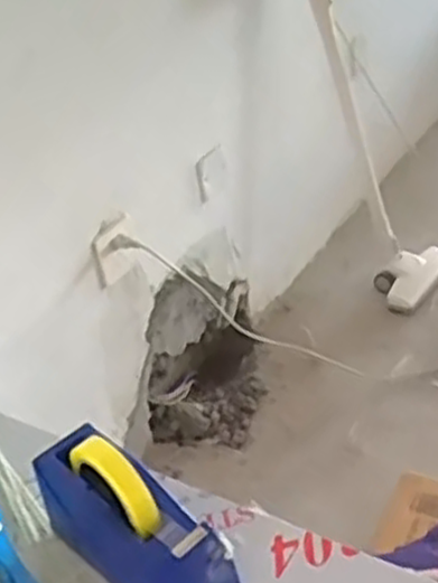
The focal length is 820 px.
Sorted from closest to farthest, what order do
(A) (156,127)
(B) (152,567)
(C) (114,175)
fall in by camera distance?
(B) (152,567) < (C) (114,175) < (A) (156,127)

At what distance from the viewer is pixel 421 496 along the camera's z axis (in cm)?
115.9

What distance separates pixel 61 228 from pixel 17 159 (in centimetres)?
12.5

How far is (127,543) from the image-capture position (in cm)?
71.6

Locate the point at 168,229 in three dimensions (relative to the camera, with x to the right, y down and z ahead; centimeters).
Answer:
(-8.7, -10.8, 143.5)

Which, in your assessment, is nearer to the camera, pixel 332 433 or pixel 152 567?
pixel 152 567

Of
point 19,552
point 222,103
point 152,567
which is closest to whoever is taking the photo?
point 152,567

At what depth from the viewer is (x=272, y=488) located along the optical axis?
138.9 centimetres

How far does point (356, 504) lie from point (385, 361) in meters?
0.346

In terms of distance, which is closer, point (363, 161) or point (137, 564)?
point (137, 564)

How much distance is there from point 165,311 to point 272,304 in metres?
0.402

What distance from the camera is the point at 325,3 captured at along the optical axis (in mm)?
1536

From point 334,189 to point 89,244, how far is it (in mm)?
660

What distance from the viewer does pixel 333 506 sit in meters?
1.362

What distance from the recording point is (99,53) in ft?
4.607

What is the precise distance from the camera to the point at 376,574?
72.8 cm

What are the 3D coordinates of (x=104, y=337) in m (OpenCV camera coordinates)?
(-0.181, 0.072, 1.335)

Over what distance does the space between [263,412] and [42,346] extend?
0.497 meters

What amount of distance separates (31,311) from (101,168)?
0.251 m

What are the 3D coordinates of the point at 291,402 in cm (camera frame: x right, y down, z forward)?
(13.8, 20.7, 155.2)

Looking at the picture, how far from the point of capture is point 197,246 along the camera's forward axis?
1511mm

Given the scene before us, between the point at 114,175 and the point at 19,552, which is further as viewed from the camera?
the point at 114,175

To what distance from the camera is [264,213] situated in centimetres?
176.3
